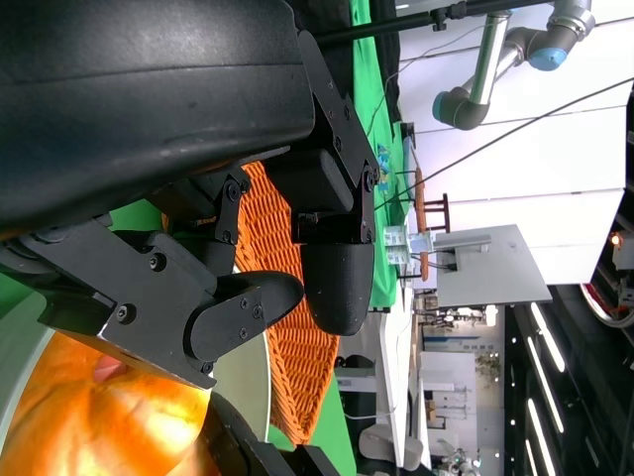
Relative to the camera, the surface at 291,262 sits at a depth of 18.6 in.
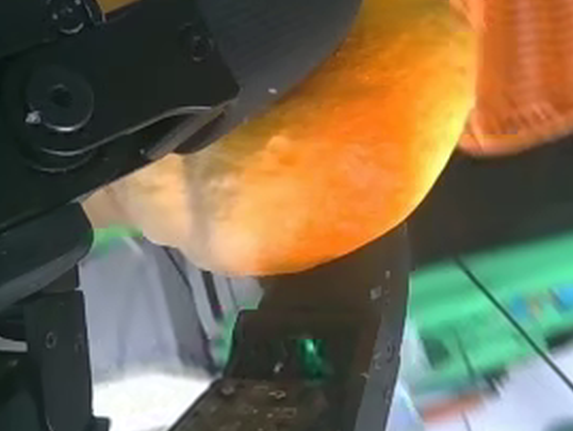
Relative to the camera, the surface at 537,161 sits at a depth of 33.0 in.
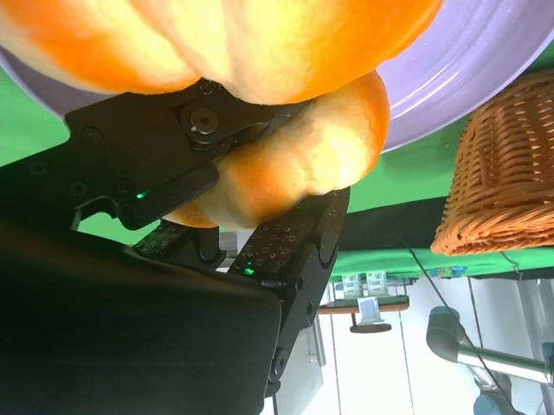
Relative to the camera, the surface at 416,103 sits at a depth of 7.2 in.
